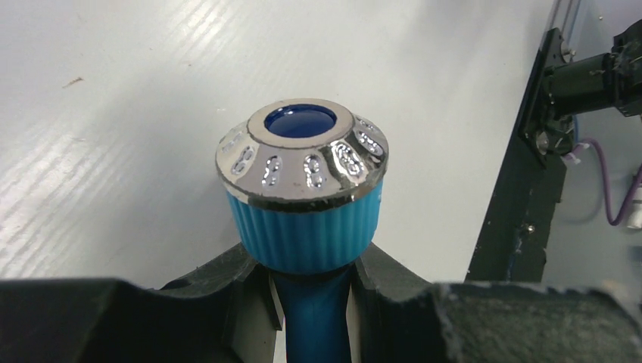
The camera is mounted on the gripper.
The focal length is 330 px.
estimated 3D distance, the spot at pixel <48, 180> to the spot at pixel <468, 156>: 12.1 inches
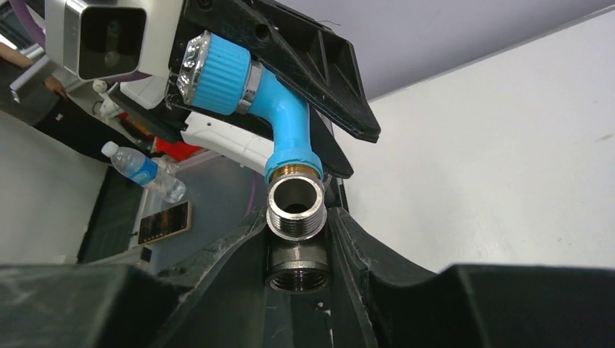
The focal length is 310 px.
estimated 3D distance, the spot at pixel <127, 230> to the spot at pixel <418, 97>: 87.8 inches
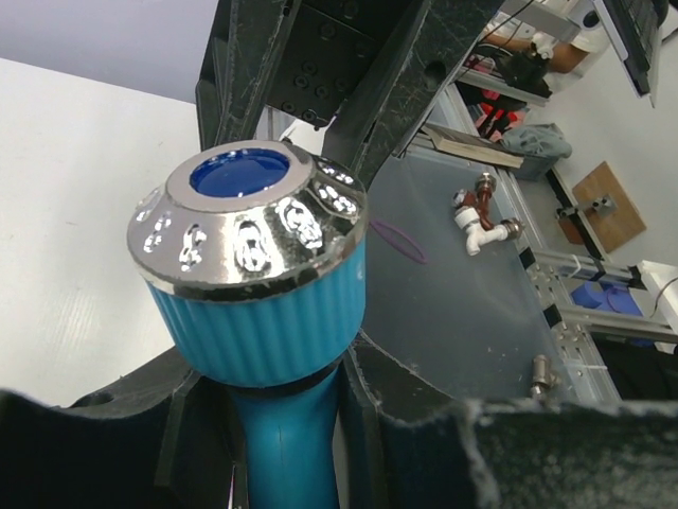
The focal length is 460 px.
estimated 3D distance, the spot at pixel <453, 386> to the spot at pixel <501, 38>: 46.7 inches
